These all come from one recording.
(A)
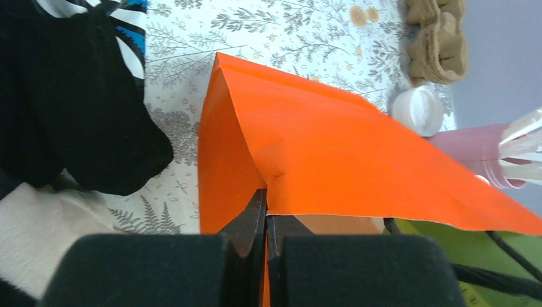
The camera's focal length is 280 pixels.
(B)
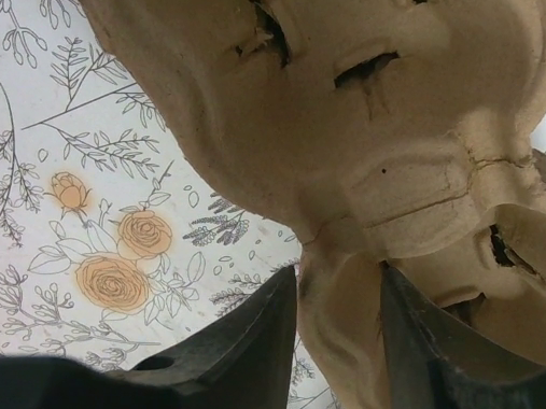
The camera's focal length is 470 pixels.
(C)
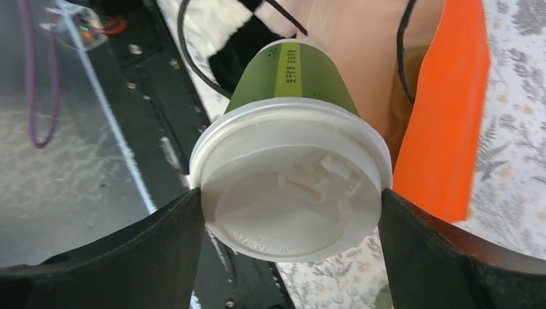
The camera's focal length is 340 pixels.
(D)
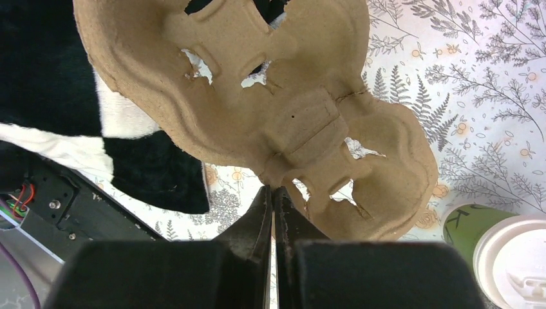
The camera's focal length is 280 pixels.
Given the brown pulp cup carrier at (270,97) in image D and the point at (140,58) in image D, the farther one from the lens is the brown pulp cup carrier at (270,97) in image D.
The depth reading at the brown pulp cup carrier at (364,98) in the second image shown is 5.3 in.
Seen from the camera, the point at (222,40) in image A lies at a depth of 15.0 in.
